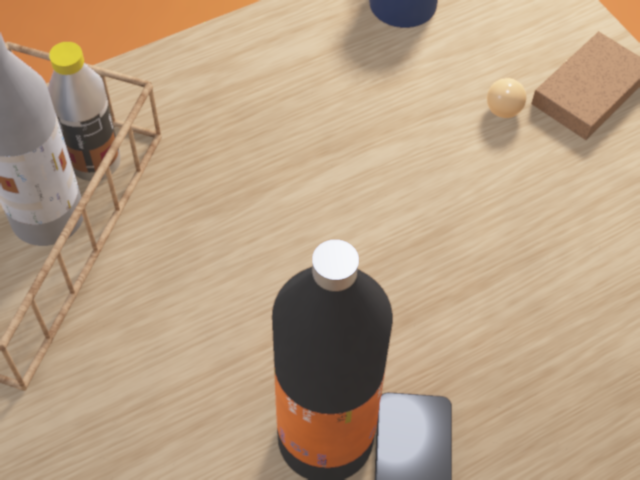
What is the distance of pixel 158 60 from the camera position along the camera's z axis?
1194mm

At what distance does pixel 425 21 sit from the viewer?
48.42 inches

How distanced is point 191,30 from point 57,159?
0.313m

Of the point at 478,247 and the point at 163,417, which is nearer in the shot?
the point at 163,417

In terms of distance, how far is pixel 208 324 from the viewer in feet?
3.328

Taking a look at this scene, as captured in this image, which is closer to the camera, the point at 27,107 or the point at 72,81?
the point at 27,107

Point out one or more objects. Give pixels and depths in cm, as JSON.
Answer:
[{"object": "box", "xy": [589, 85], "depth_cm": 115.2}, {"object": "ball", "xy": [506, 98], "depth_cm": 112.4}]

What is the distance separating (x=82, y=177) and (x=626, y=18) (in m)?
1.515

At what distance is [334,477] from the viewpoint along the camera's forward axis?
36.27 inches

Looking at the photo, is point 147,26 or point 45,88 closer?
point 45,88

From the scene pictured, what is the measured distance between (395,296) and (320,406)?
265 millimetres

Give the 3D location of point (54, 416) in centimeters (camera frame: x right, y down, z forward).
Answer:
(-24.4, 16.2, 96.1)

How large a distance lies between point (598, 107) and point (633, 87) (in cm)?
5.9

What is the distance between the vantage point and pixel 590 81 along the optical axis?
1.155m

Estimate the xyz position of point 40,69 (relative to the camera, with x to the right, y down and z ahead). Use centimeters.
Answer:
(-57.1, -34.8, 214.0)

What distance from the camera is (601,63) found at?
46.03 inches

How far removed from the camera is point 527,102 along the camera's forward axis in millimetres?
1170

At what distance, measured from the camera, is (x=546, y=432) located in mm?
961
